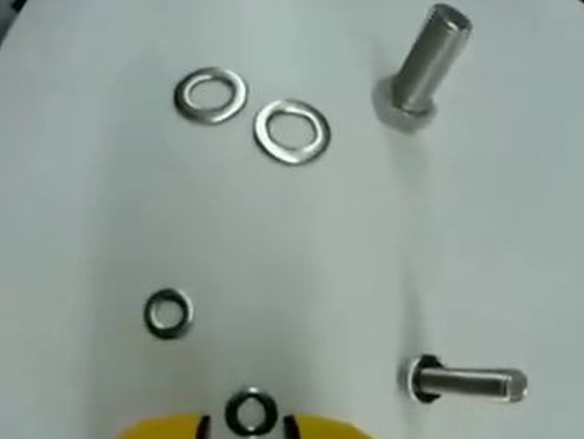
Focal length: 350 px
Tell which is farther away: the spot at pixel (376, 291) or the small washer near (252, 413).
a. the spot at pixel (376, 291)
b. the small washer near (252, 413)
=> a. the spot at pixel (376, 291)
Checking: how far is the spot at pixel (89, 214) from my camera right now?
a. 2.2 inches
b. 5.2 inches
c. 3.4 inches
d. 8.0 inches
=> b. 5.2 inches
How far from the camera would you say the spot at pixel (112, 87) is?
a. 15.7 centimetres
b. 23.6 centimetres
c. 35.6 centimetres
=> a. 15.7 centimetres
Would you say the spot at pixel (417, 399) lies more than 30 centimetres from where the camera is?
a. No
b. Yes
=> a. No
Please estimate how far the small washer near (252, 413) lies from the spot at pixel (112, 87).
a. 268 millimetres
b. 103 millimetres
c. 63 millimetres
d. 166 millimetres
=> d. 166 millimetres
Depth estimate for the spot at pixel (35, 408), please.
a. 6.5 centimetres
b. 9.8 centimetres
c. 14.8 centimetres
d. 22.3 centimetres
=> b. 9.8 centimetres
